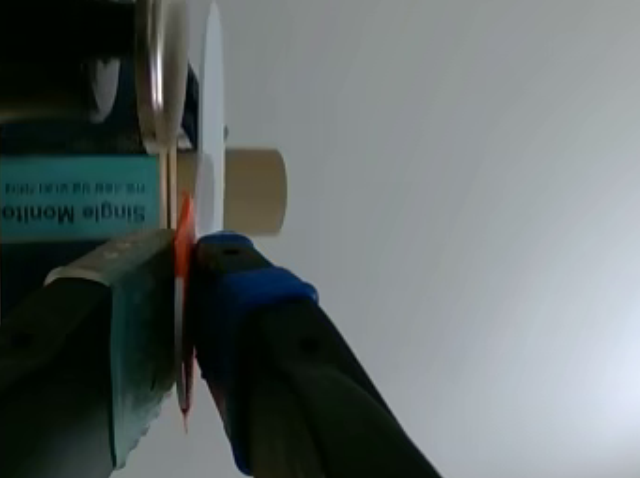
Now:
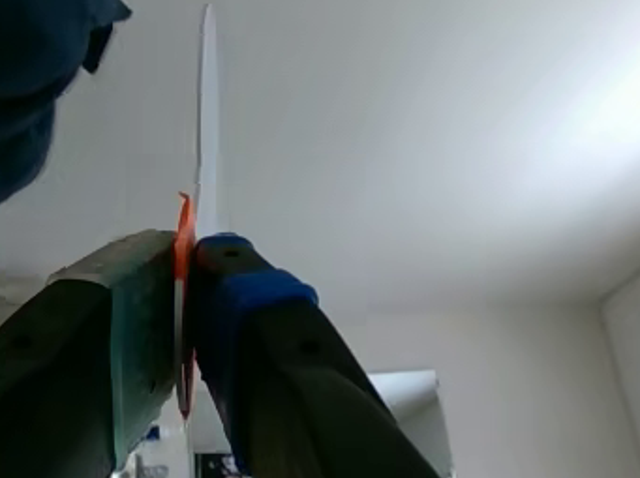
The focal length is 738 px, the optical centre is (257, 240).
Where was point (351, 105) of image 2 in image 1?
[427, 339]
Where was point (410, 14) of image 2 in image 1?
[481, 255]
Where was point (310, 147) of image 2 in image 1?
[386, 378]
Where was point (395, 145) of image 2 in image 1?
[471, 378]
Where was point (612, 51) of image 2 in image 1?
out of view
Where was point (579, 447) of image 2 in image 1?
out of view
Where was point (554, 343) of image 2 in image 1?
out of view
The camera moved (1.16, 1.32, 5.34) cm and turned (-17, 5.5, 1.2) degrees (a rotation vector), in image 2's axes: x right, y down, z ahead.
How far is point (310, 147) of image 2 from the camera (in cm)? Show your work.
Match in image 1: (386, 378)
Lens distortion: small
Without the rotation = (386, 378) rotated by (17, -5.5, -1.2) degrees = (313, 155)
Disparity in y = 155 - 147 = 8 px, too small to triangulate
Depth by eye ≈ 157.6 cm
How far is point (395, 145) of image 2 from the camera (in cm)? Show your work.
Match in image 1: (471, 378)
Lens distortion: small
Without the rotation = (471, 378) rotated by (17, -5.5, -1.2) degrees = (394, 153)
Disparity in y = 153 - 145 = 8 px, too small to triangulate
Depth by eye ≈ 158.8 cm
